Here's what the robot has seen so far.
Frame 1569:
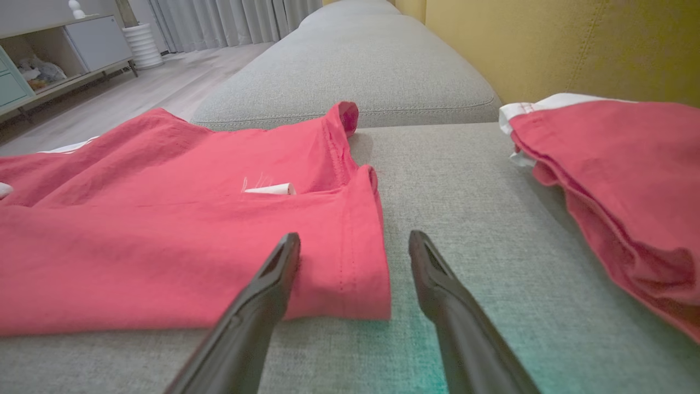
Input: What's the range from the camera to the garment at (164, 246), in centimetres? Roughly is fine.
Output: About 12cm
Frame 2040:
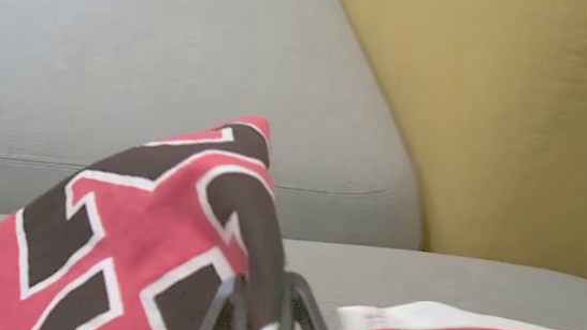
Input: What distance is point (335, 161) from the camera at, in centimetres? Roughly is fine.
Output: About 48cm
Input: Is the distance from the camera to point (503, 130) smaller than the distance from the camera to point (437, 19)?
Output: Yes
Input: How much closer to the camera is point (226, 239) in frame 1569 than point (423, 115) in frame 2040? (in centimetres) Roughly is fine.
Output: 47cm
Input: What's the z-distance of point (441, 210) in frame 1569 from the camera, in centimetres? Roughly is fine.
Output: About 16cm
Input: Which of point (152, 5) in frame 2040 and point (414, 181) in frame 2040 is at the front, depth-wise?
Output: Point (414, 181) in frame 2040
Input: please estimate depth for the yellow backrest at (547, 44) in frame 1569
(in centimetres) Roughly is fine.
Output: About 36cm
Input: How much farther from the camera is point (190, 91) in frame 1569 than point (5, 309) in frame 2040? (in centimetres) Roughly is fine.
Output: 168cm
